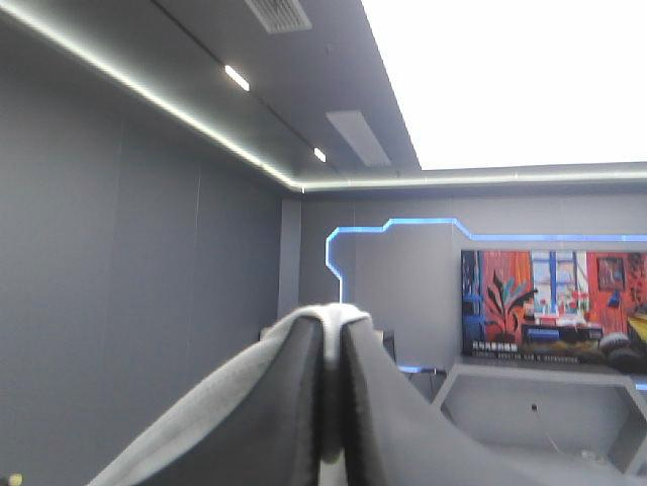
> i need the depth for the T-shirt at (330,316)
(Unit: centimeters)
11 cm
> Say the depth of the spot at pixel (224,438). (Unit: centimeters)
7 cm
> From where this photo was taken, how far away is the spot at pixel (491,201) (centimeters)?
176 cm
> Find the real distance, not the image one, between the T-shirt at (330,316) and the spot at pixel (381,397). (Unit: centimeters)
3 cm
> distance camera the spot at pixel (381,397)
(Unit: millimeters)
82 mm
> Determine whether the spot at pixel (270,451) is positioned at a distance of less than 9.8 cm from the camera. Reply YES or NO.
YES
